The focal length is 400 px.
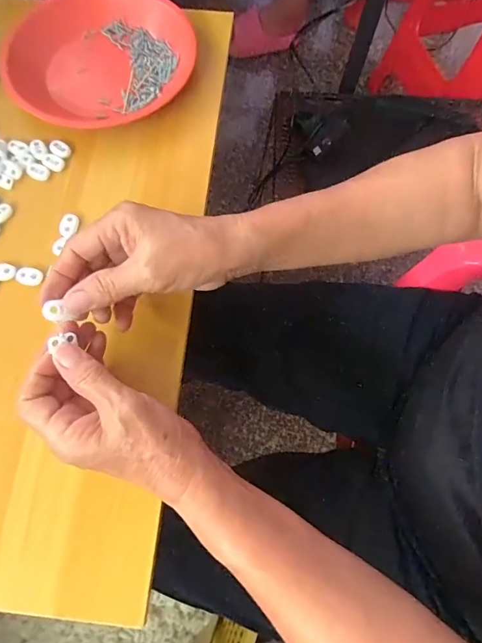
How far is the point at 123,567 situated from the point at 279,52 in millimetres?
1271

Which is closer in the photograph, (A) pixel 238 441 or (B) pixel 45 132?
(B) pixel 45 132

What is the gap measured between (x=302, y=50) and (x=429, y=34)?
35.1 centimetres

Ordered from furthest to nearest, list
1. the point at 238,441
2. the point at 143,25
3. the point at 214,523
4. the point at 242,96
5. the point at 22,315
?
the point at 242,96 → the point at 238,441 → the point at 143,25 → the point at 22,315 → the point at 214,523

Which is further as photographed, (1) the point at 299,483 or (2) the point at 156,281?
(1) the point at 299,483

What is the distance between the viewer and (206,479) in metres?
0.262

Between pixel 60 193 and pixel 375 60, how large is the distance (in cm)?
123.9

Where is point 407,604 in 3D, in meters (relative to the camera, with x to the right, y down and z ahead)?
(0.110, 0.188, 0.271)

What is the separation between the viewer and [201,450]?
0.273 metres

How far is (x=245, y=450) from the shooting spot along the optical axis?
81.3cm

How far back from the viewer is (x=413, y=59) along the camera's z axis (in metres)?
0.987

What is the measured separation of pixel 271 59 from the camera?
1.112 meters

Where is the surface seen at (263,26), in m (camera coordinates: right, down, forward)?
(0.062, -0.823, 1.092)

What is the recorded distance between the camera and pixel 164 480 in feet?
0.840

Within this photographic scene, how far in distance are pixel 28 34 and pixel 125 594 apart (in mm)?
531

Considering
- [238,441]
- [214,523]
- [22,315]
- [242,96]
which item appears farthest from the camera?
[242,96]

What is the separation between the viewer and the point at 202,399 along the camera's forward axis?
83.3 cm

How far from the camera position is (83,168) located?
1.270 ft

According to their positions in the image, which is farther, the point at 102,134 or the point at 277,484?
the point at 277,484

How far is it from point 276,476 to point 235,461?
0.363 meters

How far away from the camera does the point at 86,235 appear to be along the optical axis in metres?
0.267

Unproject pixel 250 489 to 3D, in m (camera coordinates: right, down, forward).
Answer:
(0.007, 0.119, 0.285)

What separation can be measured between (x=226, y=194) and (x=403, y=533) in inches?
32.00
